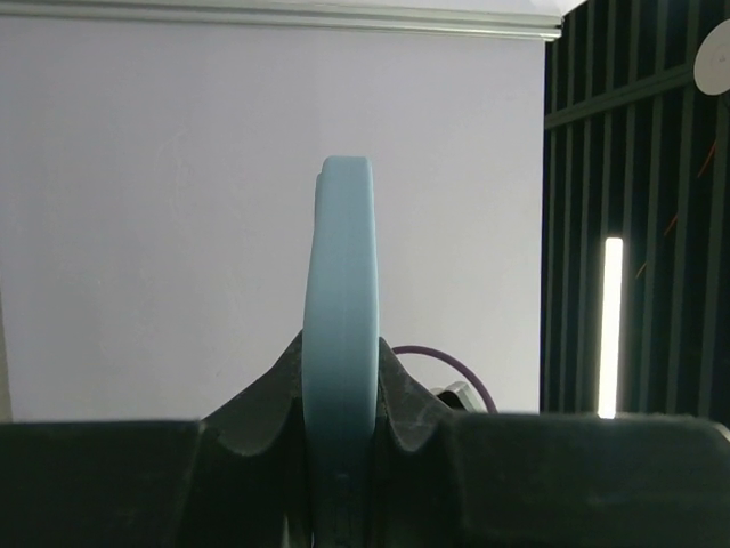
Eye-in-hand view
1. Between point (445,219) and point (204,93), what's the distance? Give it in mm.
Around 468 millimetres.
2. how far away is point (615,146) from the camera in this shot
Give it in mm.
Around 2406 millimetres.
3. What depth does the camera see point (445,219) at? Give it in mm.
Around 909 millimetres.
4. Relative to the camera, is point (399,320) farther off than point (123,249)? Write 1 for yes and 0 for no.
1
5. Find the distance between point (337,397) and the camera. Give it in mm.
Around 85 millimetres.
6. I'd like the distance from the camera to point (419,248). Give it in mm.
Around 904 millimetres.
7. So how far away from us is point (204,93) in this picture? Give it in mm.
Around 793 millimetres.
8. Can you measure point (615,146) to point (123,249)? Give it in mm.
Around 2345 millimetres.
